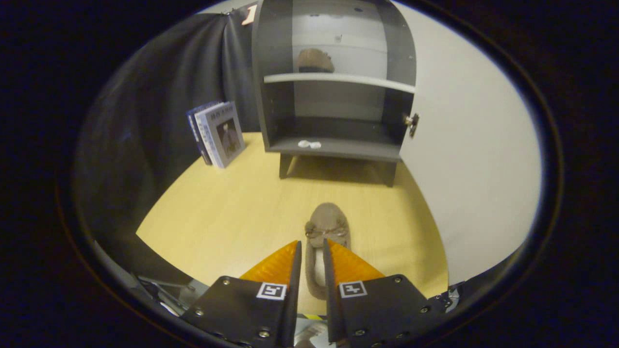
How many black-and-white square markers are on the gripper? Two markers
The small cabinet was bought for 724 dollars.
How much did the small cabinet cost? 724 dollars
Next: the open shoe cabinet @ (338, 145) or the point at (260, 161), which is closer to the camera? The open shoe cabinet @ (338, 145)
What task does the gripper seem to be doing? It seems to be picking up a shoe, perhaps to put it in the cabinet.
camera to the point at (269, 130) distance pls 388 mm
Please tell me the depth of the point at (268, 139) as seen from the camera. 395 mm
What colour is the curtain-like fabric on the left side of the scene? The fabric is black.
